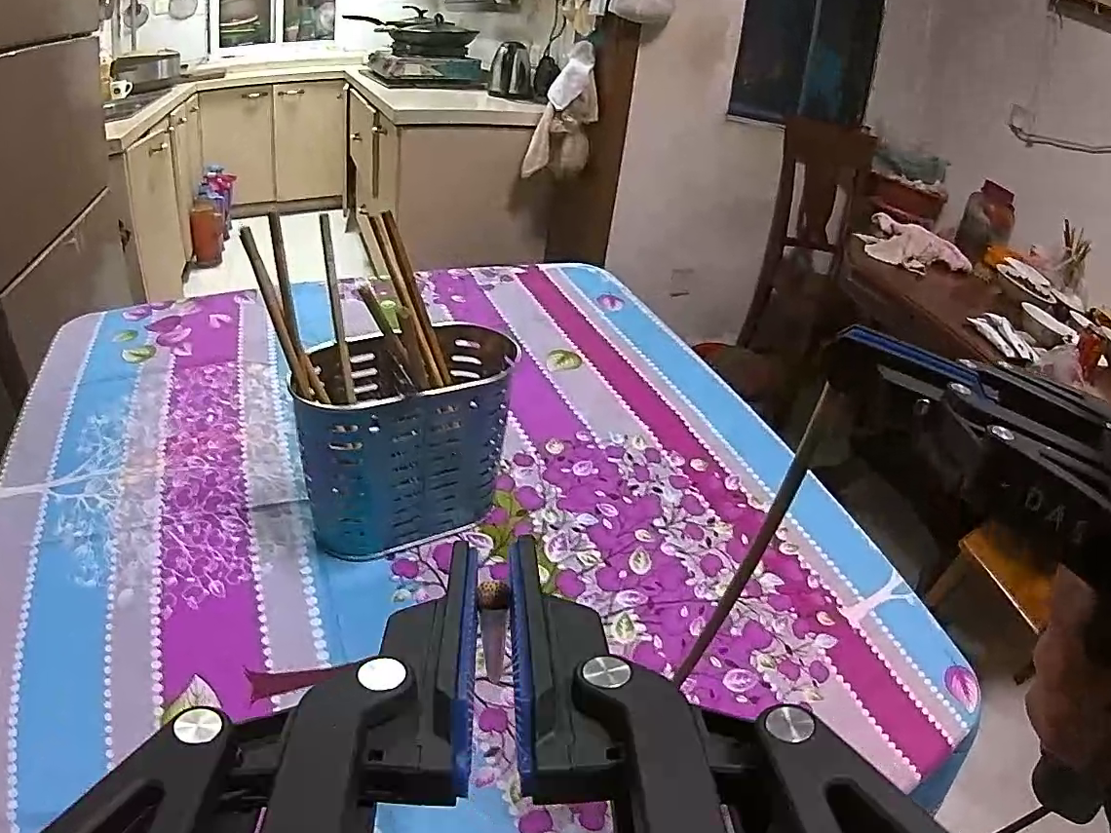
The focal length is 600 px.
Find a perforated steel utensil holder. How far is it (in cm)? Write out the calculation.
Pixel: (402, 471)
Endpoints: (302, 458), (505, 424)
Size in the image = √((505 - 302)² + (458 - 424)²) = 206 px
Real size ≈ 13.8 cm
Distance = focal length × real size / size in the image = 600 × 13.8 / 206 = 40.2 cm
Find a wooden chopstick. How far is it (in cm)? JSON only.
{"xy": [347, 352], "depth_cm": 39.5}
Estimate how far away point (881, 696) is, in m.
0.341
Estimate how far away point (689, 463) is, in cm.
54.4
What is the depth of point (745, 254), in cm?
194.3
